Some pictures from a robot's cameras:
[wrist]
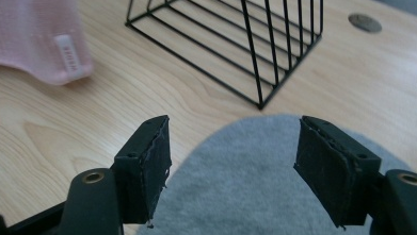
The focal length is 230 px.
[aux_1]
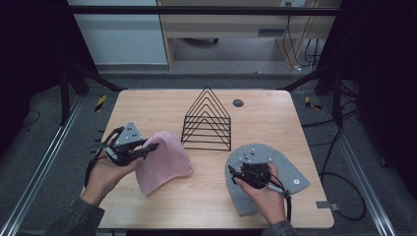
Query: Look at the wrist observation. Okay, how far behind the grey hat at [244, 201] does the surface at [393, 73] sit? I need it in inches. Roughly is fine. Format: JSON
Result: {"value_in": 4}
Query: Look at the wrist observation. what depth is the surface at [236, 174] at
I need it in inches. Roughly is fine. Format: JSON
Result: {"value_in": 7}
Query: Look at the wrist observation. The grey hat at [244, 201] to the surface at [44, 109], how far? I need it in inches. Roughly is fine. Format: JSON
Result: {"value_in": 7}
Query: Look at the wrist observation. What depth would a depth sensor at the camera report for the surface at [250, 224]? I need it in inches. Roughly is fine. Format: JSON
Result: {"value_in": 6}
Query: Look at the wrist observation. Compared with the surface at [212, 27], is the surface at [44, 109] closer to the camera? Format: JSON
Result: {"value": true}
